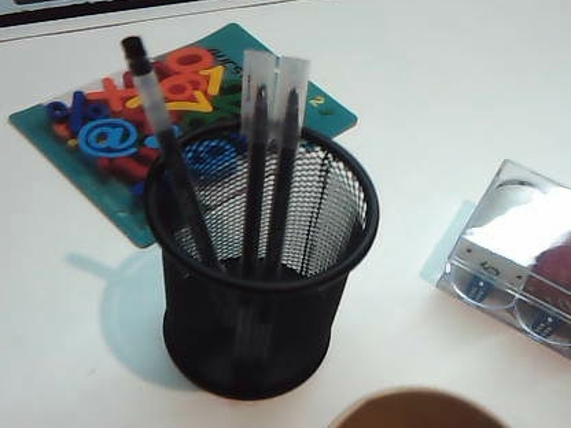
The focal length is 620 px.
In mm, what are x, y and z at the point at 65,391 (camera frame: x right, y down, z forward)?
(-98, 80, 282)

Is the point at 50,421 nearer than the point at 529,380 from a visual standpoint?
Yes

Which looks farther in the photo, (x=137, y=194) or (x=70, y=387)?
(x=137, y=194)

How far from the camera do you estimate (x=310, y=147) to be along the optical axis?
0.888 ft

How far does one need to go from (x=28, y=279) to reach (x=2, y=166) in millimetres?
82

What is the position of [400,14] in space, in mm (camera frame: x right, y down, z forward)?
(95, -164, 522)

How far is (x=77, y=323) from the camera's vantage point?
30.6 centimetres

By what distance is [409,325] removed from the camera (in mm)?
323

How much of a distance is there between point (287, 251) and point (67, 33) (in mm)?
250

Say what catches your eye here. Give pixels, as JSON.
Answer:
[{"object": "black mesh pen container", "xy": [257, 273]}]

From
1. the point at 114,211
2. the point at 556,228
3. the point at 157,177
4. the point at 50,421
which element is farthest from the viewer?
the point at 114,211

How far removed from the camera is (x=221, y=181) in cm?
27.9

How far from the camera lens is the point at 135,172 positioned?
0.359 metres

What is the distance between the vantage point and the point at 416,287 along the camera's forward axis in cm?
34.1

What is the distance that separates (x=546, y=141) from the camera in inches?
17.19

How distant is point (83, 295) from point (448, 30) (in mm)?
361

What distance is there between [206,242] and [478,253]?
14.3cm

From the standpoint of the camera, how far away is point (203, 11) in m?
0.491
